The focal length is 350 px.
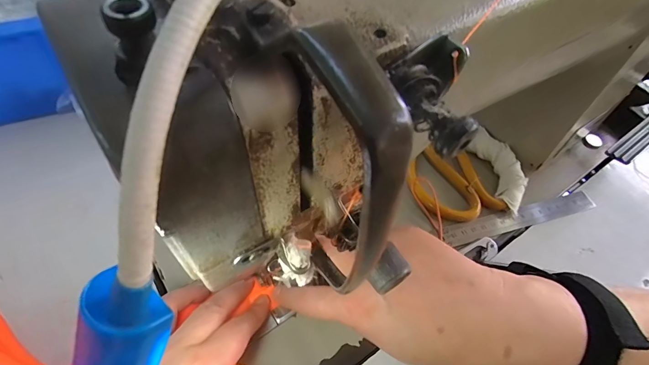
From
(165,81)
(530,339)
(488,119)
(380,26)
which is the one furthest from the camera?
(488,119)

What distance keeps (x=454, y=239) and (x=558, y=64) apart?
0.178 meters

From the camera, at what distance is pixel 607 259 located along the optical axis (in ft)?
1.008

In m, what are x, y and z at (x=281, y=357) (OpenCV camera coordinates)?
(-0.030, 0.121, 0.246)

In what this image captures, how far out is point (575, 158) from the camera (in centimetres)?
37.4

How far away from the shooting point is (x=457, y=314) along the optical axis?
19.0cm

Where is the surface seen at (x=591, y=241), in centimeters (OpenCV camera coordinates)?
(23.7, 5.2, 31.4)

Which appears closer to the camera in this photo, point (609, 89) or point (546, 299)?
point (546, 299)

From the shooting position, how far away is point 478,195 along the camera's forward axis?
1.056ft

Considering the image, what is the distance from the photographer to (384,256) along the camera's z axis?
0.153m

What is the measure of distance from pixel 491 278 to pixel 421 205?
0.123 metres

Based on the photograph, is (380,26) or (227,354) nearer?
(380,26)

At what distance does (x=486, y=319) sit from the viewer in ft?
0.615

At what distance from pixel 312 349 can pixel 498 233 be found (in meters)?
0.188

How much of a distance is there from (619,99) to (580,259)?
7.15 inches

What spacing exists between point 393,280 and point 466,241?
18.1cm

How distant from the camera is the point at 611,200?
340 mm

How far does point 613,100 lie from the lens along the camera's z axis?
1.186 feet

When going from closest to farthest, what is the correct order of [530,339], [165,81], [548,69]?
[165,81] < [530,339] < [548,69]

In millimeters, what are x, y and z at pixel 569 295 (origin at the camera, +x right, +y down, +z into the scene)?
(136, 63, 197)

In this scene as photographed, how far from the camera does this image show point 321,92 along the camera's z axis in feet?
0.305

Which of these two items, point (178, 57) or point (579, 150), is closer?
point (178, 57)

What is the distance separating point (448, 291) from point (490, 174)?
18.8 centimetres
